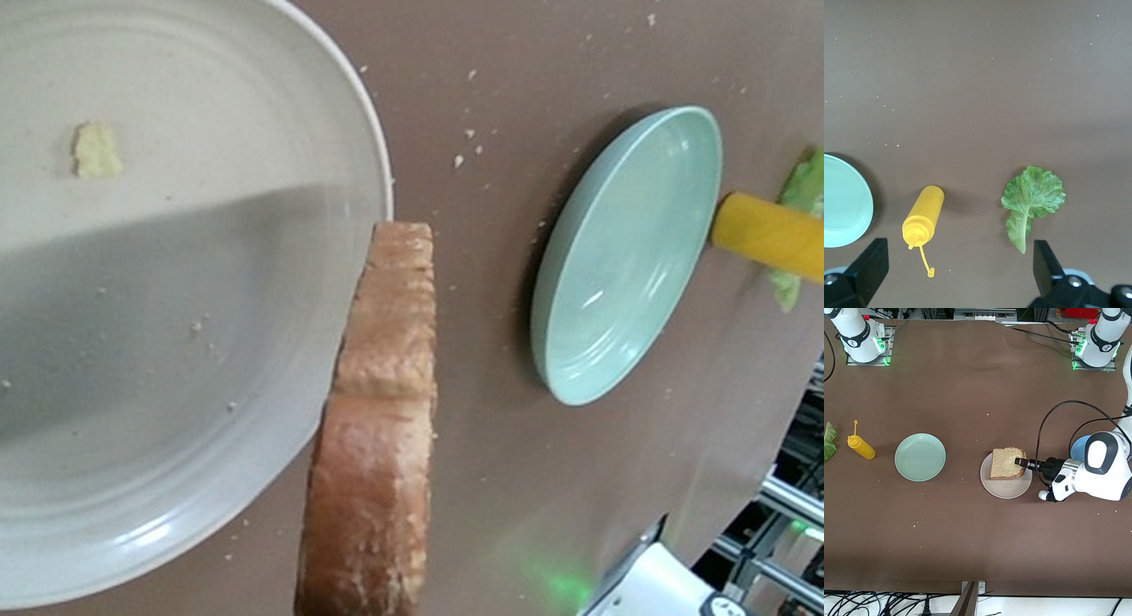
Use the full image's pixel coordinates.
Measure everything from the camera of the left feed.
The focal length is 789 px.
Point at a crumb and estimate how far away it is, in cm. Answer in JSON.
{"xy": [98, 150], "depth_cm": 21.4}
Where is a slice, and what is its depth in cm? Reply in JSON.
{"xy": [374, 425], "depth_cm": 11.7}
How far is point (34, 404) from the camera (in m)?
0.23
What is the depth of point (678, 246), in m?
0.55
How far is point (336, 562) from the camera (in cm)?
11.1
